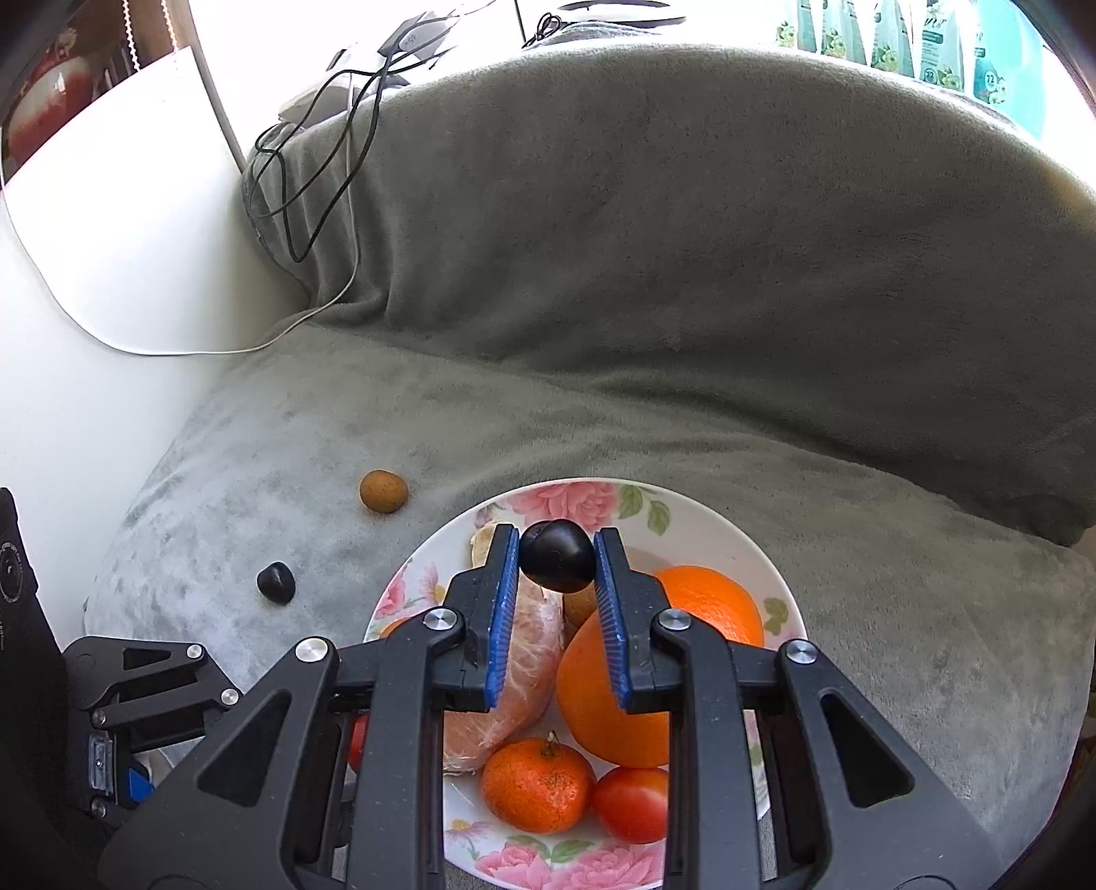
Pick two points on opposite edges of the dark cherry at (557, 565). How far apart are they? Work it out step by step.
True size ≈ 2.1 cm
Opposite edges: (557, 519), (557, 591)
Size in pixels = 591 - 519 = 72 px
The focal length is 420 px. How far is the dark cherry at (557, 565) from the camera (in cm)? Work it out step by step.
Distance = focal length * true size / size in pixels = 420 * 2.1 / 72 = 12.2 cm
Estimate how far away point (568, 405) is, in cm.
25.3
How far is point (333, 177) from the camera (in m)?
0.26
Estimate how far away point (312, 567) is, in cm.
21.5
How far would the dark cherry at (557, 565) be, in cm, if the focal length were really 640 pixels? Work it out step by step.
Distance = focal length * true size / size in pixels = 640 * 2.1 / 72 = 18.7 cm
